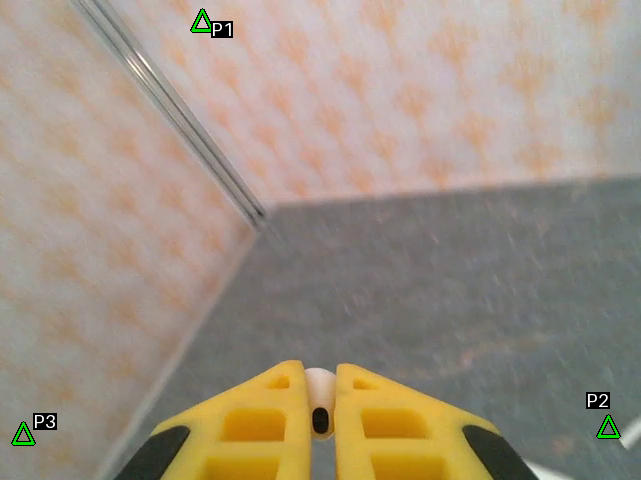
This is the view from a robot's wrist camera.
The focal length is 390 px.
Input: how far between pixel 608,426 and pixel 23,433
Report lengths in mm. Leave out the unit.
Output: 706
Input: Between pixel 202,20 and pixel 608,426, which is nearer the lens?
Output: pixel 608,426
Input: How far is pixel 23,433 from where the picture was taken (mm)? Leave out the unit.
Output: 544
